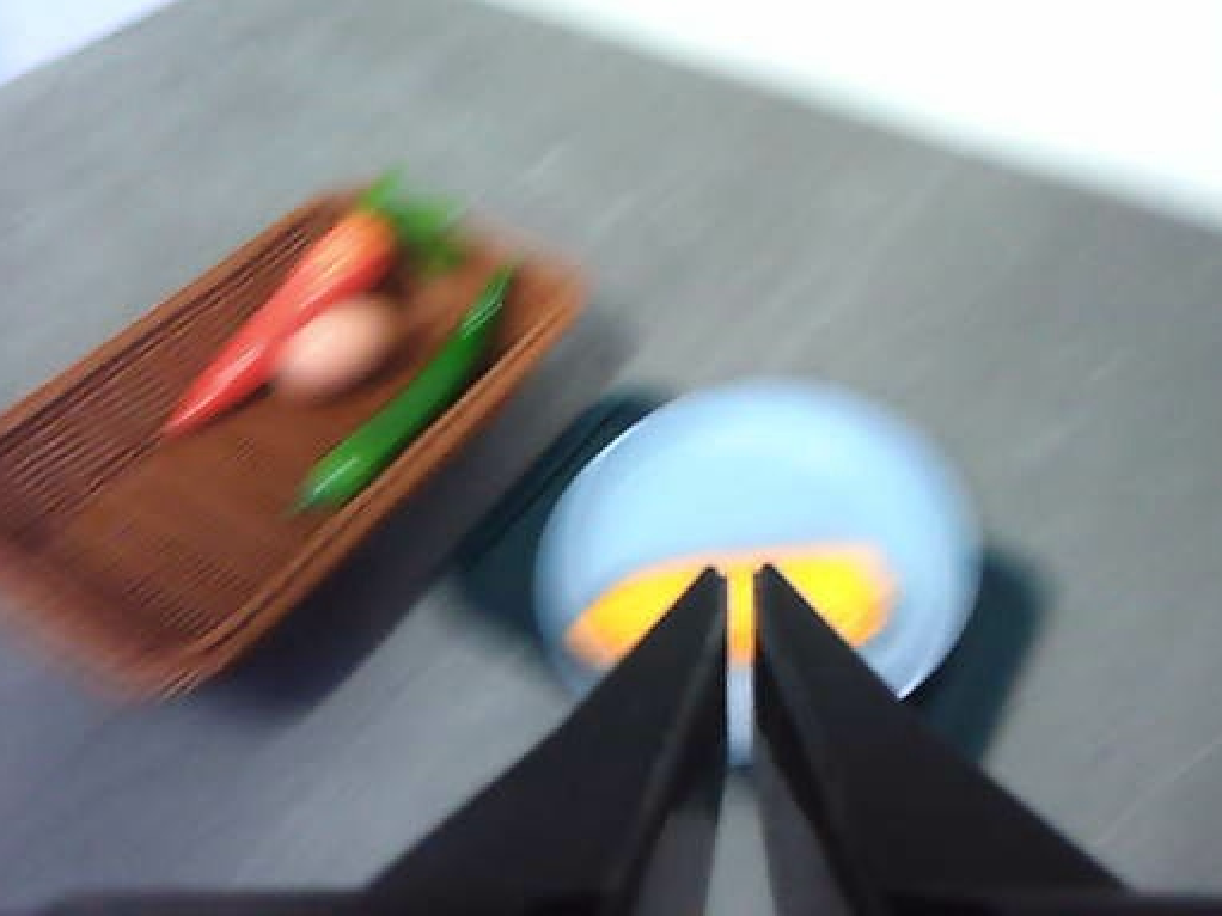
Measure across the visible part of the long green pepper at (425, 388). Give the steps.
Physical size ≈ 14.8 cm
Edge pixels: (316, 505), (501, 308)
Size in the image = √((501 - 316)² + (505 - 308)²) = 270 px
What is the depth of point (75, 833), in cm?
43.2
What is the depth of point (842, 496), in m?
0.560
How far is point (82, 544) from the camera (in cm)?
52.0
